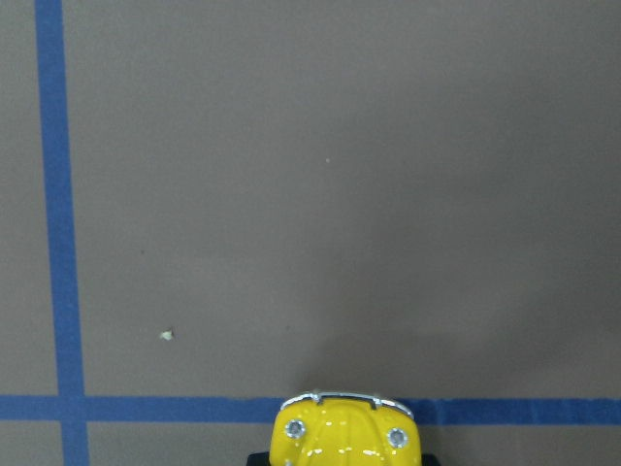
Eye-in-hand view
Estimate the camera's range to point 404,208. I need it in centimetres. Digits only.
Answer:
16.2
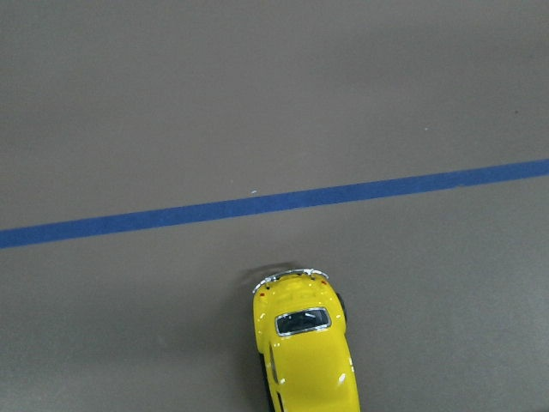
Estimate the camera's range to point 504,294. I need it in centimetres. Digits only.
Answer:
22.8
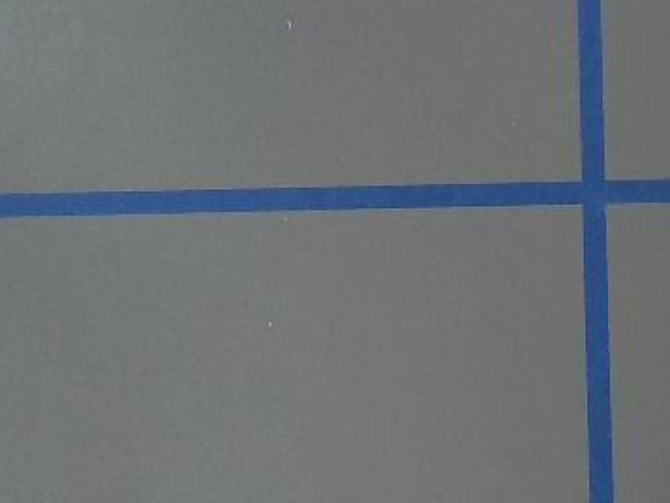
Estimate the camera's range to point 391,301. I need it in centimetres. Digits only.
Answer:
37.6
